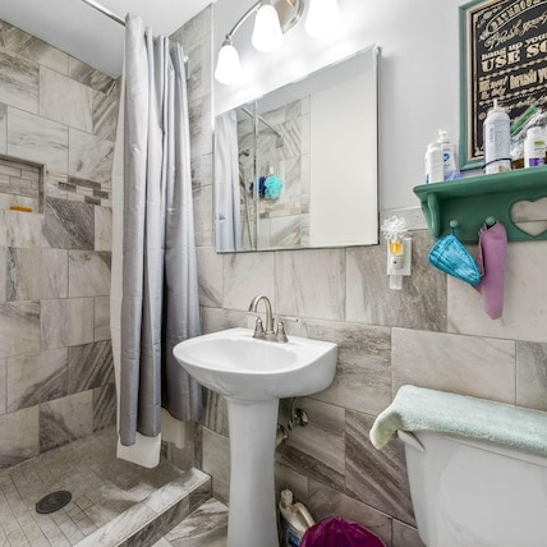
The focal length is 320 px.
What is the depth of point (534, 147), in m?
0.768
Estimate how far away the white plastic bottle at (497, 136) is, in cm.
81.9
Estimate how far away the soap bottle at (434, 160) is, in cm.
88.7
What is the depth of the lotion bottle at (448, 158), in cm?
90.2
